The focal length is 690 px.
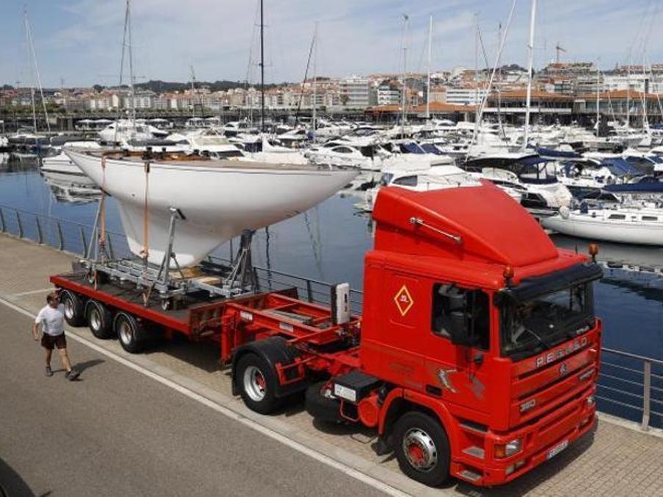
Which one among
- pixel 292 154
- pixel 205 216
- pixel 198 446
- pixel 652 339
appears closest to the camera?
pixel 198 446

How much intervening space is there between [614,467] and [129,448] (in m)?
5.82

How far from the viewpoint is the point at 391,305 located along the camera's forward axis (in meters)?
7.77

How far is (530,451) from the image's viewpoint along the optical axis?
7.05m

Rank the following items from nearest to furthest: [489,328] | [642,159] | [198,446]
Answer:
[489,328]
[198,446]
[642,159]

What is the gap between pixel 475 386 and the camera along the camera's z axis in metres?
6.93

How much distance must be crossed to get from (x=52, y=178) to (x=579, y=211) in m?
50.7

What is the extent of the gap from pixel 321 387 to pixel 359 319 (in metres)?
1.59

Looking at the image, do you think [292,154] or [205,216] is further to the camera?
[292,154]

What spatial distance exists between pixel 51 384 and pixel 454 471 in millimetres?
6759

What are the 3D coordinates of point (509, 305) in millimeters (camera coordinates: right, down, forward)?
(1733, 560, 6694)

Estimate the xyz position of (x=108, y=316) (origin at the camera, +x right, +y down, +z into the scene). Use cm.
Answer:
(-410, 125, 1302)

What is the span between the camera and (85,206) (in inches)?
1910

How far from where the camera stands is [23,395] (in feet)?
34.5

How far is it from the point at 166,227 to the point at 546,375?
296 inches

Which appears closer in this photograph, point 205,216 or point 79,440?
point 79,440

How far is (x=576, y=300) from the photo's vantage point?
7566mm

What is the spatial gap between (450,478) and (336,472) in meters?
1.30

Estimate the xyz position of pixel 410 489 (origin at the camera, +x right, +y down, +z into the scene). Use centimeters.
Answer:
(87, 263, 756)

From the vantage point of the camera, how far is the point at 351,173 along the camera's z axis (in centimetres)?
1108

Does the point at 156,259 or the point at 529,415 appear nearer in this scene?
the point at 529,415

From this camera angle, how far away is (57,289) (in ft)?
47.5

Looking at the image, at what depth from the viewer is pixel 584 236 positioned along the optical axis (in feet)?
110
